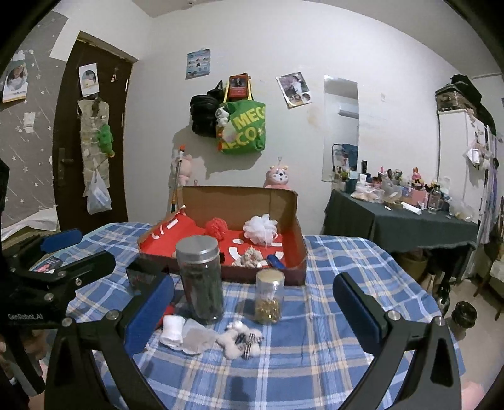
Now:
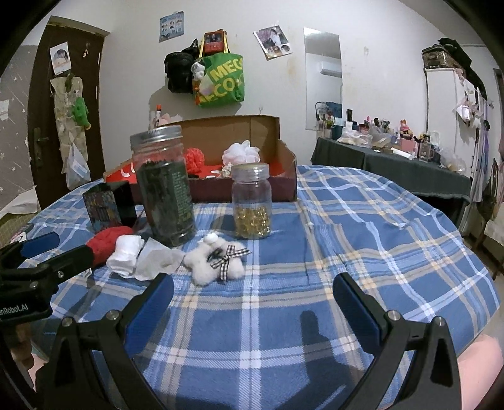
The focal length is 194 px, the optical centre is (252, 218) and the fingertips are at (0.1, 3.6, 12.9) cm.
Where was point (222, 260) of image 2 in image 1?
[246, 344]
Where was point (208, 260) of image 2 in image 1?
[235, 343]
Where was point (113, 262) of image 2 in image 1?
[166, 339]
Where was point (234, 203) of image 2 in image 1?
[255, 292]
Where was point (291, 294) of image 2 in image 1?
[289, 369]
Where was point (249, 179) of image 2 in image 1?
[269, 279]
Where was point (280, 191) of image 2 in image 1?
[292, 277]
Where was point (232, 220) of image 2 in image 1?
[252, 305]
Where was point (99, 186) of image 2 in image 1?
[140, 263]
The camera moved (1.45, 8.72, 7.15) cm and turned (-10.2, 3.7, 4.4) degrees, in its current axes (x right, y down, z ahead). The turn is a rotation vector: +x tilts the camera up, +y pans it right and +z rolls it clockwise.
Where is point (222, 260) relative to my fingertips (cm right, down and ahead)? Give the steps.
In image 1: (246, 344)
Lens distortion: too large to triangulate
Estimated depth ~ 16.5 cm
Right of the camera = (x - centre x) * depth / focal length = (222 - 252) * 16.5 / 194 = -2.6 cm
Down from the camera = (y - centre y) * depth / focal length = (260 - 218) * 16.5 / 194 = 3.6 cm
From the fingertips = (right, down, depth) - fingertips = (-2.6, 3.6, 16.5) - (0.1, 3.6, 12.9) = (-2.7, 0.0, 3.6) cm
If I closed now, would that point be between the fingertips? no
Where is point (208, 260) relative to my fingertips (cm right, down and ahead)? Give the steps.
In image 1: (235, 343)
Lens distortion: too large to triangulate
Estimated depth ~ 17.1 cm
Right of the camera ~ -4.1 cm
Down from the camera ~ 3.8 cm
From the fingertips = (right, down, depth) - fingertips = (-4.1, 3.8, 17.1) - (0.1, 3.6, 12.9) = (-4.2, 0.2, 4.2) cm
If I closed now, would that point be between the fingertips? no
